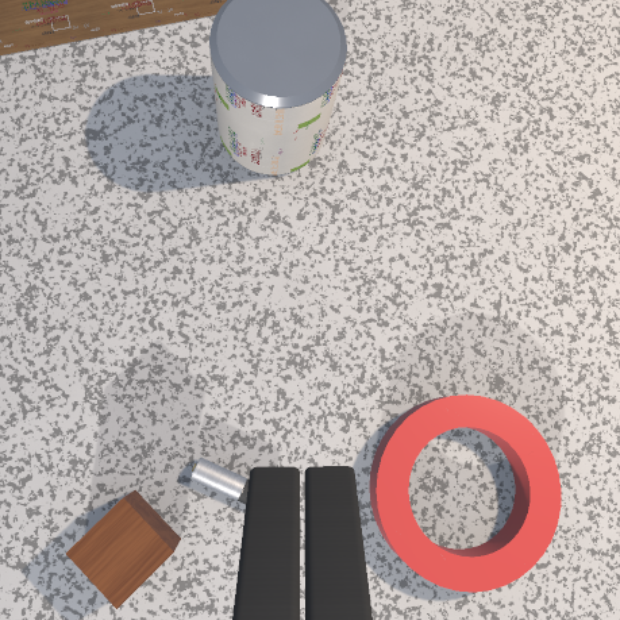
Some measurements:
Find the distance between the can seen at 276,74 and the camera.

around 35.0 cm

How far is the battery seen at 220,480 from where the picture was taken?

around 40.9 cm

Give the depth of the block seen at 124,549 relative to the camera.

around 37.3 cm

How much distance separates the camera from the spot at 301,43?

around 35.4 cm

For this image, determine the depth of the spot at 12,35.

around 117.5 cm

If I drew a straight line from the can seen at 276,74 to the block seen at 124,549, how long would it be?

around 26.8 cm

